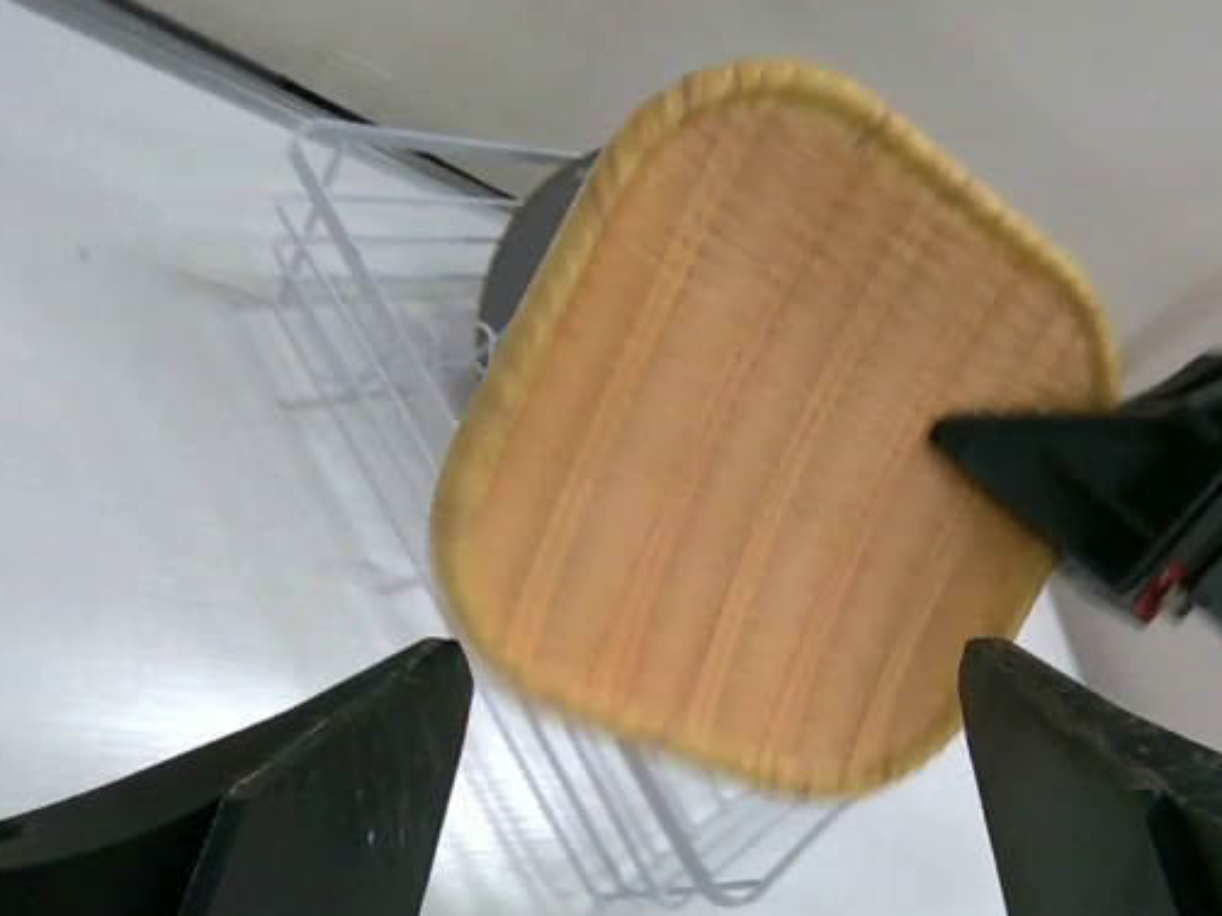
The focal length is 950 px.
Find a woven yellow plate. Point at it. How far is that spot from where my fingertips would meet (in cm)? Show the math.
Where the fingertips would meet: pixel (710, 654), depth: about 14.9 cm
Woven yellow plate: pixel (710, 547), depth: about 28.9 cm
Ahead = object depth - fingertip depth = 28.9 - 14.9 = 14.0 cm
Right of the fingertips: about -0.6 cm
Down from the fingertips: about -1.7 cm
Total distance = sqrt(ahead^2 + right^2 + down^2) = sqrt(14.0^2 + (-0.6)^2 + (-1.7)^2) = 14.1 cm
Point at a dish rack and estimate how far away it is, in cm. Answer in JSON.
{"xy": [387, 246], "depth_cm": 57.1}
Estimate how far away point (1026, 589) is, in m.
0.34
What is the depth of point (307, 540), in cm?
44.8
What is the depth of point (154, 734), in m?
0.37
